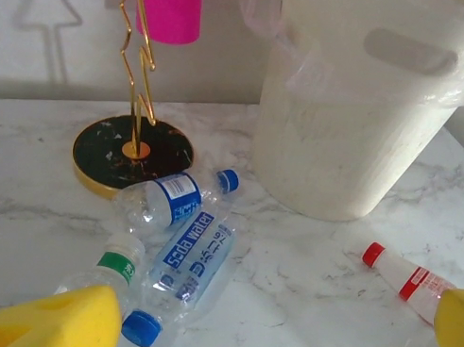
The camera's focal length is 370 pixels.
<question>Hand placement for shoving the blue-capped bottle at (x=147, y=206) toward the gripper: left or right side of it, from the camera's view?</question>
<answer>left</answer>
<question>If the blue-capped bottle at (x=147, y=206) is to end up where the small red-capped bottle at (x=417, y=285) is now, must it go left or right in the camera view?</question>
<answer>right</answer>
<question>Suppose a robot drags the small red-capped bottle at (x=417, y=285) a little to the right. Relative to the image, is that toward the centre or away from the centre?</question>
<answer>away from the centre</answer>
